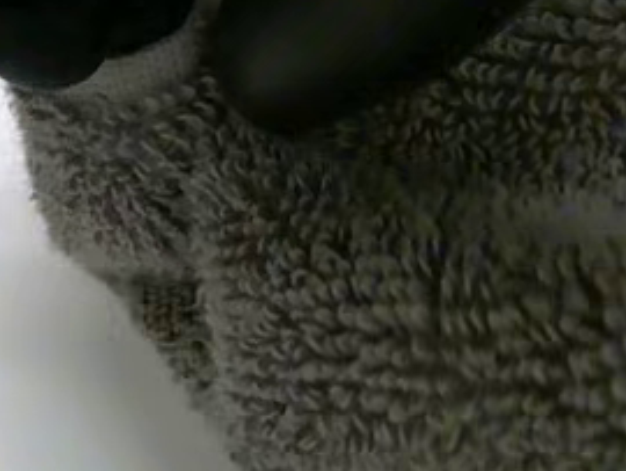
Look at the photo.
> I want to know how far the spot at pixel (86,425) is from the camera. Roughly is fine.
23 cm.
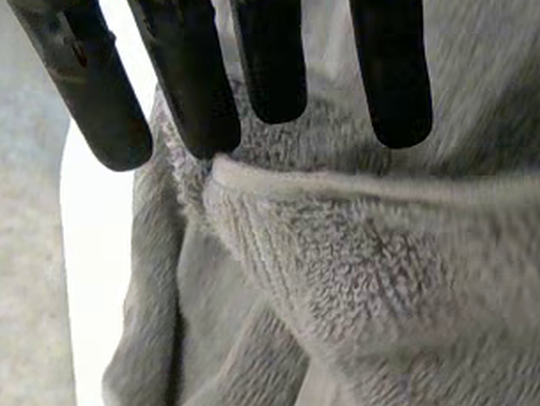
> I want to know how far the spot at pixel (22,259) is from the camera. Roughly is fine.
87 cm.
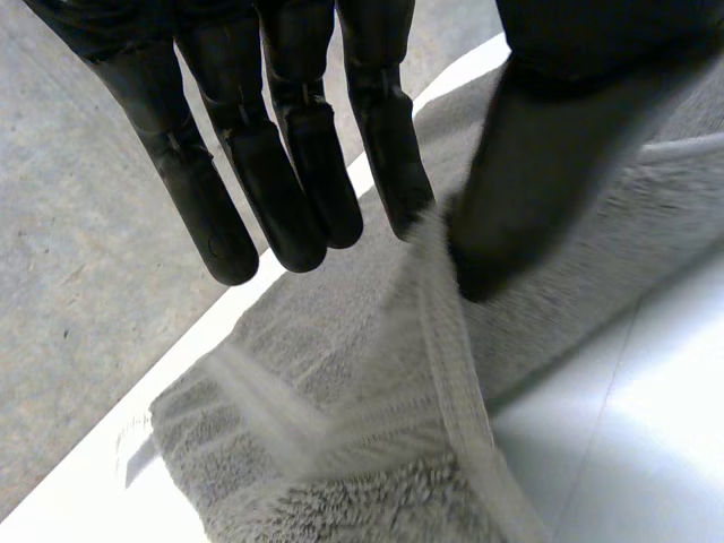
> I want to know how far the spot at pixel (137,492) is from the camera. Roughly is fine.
34 cm.
